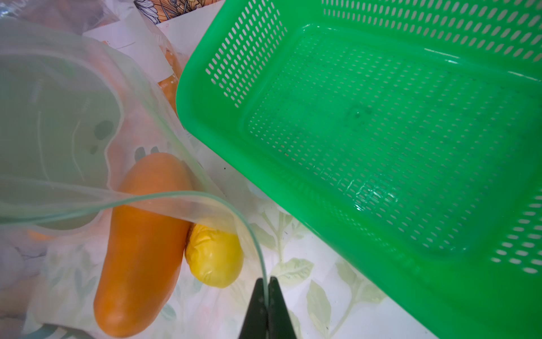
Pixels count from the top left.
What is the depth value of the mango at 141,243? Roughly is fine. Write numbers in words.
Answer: fourteen centimetres
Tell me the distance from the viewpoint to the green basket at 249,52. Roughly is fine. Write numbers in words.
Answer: twenty-six centimetres
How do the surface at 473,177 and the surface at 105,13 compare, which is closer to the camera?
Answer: the surface at 473,177
